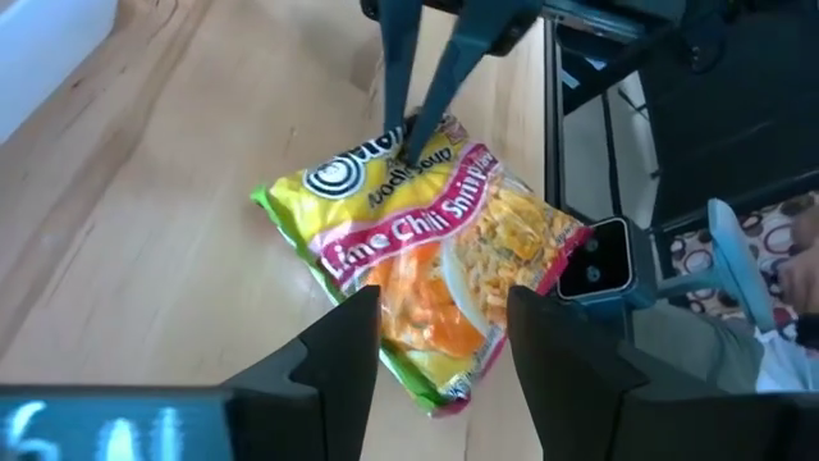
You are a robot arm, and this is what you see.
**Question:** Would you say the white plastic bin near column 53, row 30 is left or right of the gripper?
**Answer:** left

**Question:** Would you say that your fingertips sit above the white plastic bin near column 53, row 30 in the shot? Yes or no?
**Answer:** no

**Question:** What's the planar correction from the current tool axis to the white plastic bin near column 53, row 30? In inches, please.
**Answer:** 4.6 in left; 2.8 in up

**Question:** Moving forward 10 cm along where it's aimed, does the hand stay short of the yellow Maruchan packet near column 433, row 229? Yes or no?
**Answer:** no

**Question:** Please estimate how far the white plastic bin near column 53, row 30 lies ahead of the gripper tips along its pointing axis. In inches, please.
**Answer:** 1.5 in

